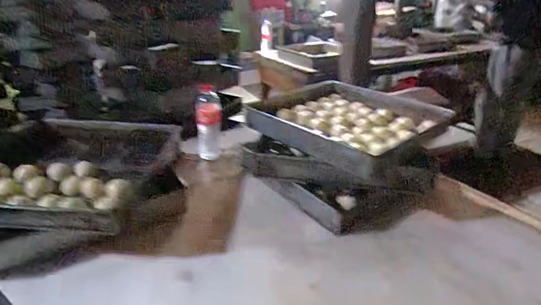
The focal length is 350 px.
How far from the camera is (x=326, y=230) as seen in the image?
34.65 inches

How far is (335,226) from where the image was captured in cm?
87.7

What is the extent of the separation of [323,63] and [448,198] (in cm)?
148.9

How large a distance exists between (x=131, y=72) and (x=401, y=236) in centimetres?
102.7

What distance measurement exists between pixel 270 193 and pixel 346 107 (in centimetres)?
38.5

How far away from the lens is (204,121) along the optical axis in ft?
3.513

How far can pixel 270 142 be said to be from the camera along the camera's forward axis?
3.094ft

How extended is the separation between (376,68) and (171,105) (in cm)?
175.4

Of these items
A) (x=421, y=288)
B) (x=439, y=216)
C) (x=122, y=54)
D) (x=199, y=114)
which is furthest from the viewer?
(x=122, y=54)

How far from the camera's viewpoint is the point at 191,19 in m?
1.253

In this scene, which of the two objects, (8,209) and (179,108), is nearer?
(8,209)

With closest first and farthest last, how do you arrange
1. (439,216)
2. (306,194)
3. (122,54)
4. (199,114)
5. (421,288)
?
(421,288)
(439,216)
(306,194)
(199,114)
(122,54)

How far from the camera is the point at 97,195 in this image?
778mm

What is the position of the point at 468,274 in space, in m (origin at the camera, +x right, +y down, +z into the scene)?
(0.382, 0.234, 0.670)

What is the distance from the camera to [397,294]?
0.633 m

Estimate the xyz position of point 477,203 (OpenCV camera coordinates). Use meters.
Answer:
(0.515, 0.126, 0.863)

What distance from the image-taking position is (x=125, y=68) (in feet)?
4.051

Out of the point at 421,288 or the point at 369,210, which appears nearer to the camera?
the point at 421,288

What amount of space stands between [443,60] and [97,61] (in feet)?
7.632

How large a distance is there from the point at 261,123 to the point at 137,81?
1.886ft

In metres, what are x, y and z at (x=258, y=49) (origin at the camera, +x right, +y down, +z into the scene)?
(-0.087, -0.730, 2.475)

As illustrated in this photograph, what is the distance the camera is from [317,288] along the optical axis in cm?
64.3

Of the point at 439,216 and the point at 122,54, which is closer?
the point at 439,216
